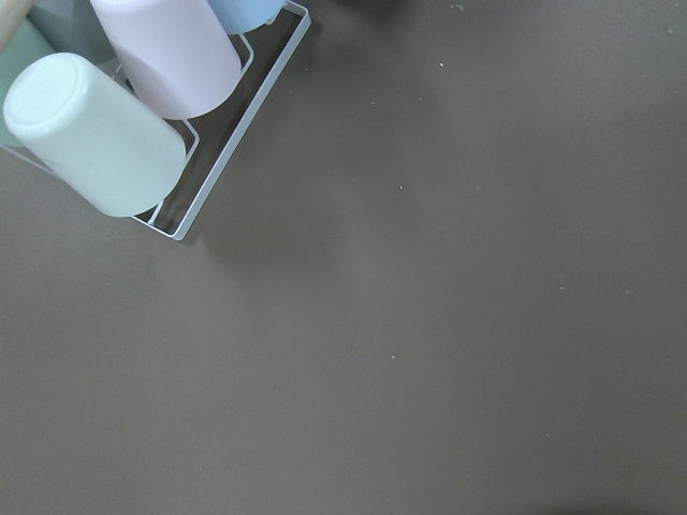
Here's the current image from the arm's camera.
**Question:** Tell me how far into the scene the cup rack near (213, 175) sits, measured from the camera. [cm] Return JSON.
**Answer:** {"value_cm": 41.5}

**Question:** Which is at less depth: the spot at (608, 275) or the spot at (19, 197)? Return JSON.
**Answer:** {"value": "spot at (608, 275)"}

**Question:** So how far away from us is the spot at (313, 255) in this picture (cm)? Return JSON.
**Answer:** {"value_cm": 39.9}

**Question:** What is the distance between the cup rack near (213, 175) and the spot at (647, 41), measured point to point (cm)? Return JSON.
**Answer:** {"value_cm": 36.8}

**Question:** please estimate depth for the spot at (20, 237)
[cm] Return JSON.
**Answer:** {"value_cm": 43.5}

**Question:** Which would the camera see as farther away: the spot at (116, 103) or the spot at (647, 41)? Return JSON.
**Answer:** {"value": "spot at (647, 41)"}

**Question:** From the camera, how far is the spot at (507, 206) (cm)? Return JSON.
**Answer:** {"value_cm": 38.7}

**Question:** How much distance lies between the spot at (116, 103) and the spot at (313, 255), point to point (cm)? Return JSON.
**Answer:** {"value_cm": 17.8}

